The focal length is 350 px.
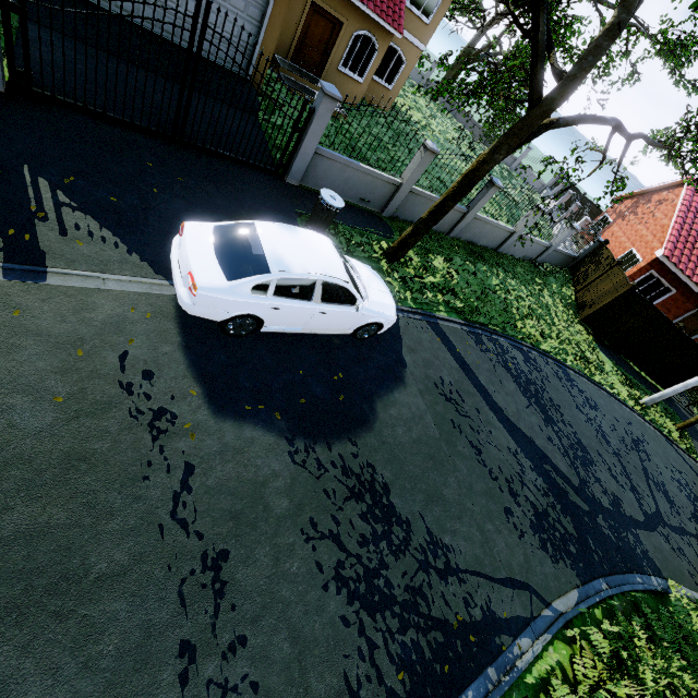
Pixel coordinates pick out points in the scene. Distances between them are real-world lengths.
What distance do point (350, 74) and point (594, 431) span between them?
17.3m

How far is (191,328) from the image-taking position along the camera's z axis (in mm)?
5594

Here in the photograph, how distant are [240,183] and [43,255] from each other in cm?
467

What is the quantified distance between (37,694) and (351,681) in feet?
9.93

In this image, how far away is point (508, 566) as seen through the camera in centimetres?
623

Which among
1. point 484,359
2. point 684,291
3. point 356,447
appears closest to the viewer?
point 356,447

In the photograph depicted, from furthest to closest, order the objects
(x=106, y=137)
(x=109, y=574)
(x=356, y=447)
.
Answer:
(x=106, y=137) → (x=356, y=447) → (x=109, y=574)

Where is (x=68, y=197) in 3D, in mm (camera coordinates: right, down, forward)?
(-4567, -2457, 5676)

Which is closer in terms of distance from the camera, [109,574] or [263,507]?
[109,574]

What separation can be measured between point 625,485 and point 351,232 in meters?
10.9

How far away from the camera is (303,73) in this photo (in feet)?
47.4

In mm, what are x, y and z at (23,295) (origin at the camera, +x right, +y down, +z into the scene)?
(-4274, -709, 4582)

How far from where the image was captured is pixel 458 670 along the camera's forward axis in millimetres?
4773

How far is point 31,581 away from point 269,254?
4.60 meters

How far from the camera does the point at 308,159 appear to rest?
9320 mm

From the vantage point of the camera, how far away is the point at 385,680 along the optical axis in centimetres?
424

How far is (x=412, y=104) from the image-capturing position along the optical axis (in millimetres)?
26031

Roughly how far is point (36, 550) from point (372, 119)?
19507 mm

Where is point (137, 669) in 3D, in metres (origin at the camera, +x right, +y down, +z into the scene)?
(-1.96, 2.98, 3.24)

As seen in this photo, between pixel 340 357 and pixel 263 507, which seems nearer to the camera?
pixel 263 507

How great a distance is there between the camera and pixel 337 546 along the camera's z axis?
15.9 feet

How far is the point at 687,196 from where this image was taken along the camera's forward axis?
19719 millimetres

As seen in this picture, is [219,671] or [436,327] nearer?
[219,671]
